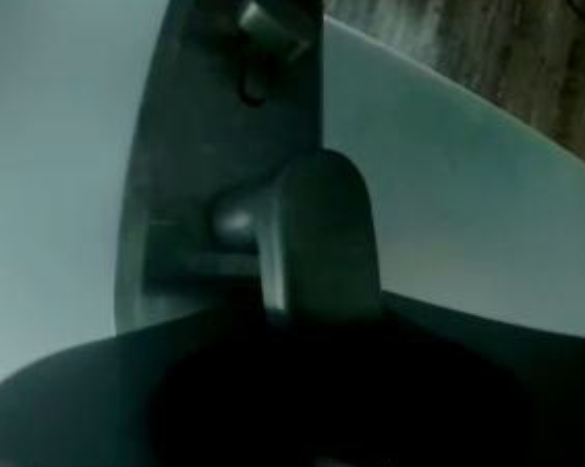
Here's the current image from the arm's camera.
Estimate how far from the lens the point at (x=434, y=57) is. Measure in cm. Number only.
111.7

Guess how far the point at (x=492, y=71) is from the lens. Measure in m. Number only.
0.899

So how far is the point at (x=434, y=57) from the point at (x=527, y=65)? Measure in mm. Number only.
443

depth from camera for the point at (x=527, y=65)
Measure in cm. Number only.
77.8

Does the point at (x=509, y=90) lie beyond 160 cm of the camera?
no

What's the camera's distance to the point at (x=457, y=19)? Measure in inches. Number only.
38.7

